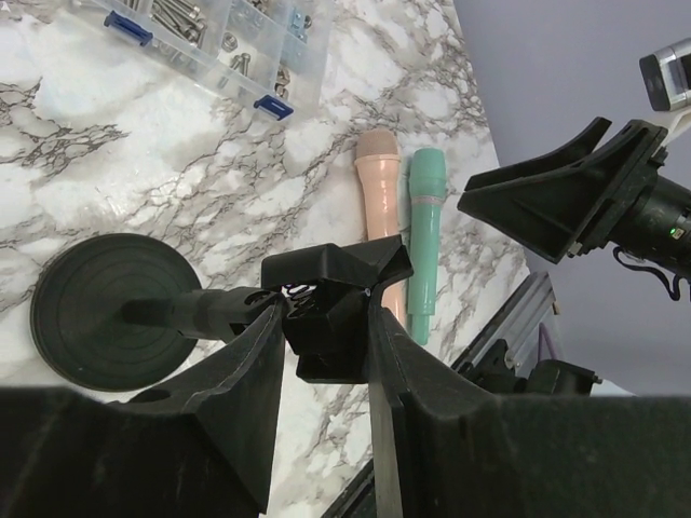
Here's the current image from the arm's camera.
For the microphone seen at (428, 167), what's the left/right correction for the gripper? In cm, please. 10.3 centimeters to the right
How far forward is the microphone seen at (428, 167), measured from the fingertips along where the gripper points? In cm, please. 33.5 centimeters
